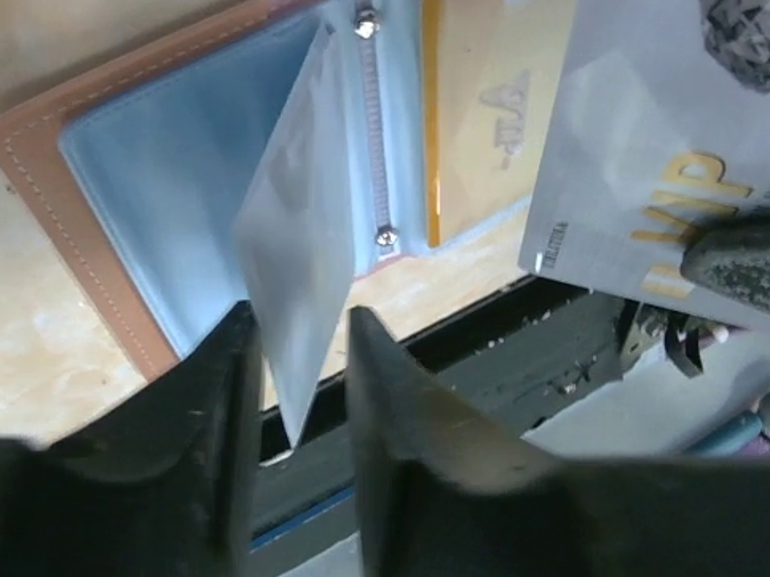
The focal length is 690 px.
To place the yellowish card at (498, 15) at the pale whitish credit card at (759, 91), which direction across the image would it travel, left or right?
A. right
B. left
A.
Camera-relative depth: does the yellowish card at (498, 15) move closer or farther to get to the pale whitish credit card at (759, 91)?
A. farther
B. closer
B.
